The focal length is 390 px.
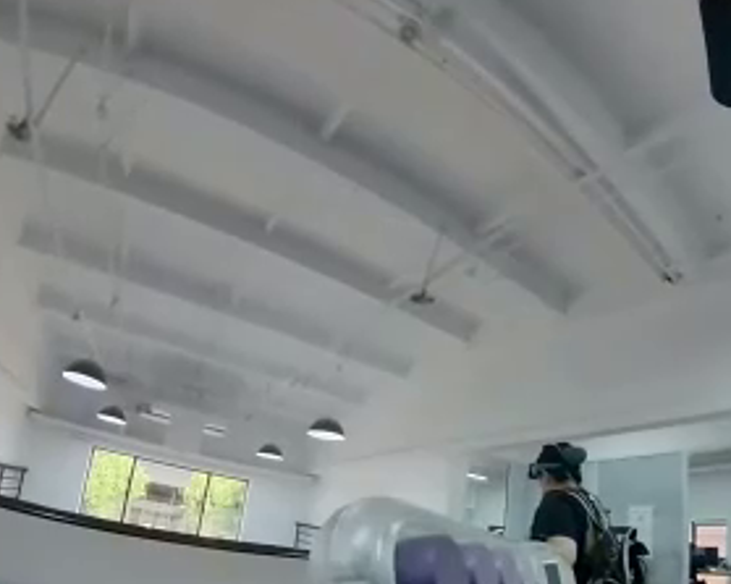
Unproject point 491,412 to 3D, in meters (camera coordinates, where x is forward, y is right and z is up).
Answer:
(4.196, 1.430, -1.332)

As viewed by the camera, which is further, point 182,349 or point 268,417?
point 268,417

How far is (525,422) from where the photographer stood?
371.1 centimetres

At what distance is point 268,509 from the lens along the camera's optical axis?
588.6 cm

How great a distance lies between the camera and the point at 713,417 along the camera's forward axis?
2.189 metres

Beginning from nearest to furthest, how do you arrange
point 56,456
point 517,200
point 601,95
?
point 601,95 < point 517,200 < point 56,456

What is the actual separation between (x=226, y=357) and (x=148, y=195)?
10.177ft

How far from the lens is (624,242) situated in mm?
2959

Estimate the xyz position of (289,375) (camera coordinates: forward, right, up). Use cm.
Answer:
(632.7, -124.6, -131.0)

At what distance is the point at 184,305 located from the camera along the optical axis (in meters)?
5.183

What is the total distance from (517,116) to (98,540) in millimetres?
2773

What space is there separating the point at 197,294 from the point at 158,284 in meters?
0.492

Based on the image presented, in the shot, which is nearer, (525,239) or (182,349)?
(525,239)

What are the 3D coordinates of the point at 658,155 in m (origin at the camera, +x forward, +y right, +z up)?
(2.205, 1.803, 0.995)

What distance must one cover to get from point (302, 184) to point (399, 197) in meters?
0.869

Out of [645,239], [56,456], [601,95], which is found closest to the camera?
[601,95]

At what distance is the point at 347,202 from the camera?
358.1 cm

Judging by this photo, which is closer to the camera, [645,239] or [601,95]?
[601,95]

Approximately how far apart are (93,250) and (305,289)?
102.90 inches

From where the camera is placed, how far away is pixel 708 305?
258.2 centimetres

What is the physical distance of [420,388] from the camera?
5.556 m

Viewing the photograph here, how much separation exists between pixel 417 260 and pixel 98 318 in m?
4.566

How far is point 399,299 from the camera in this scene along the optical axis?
178.82 inches
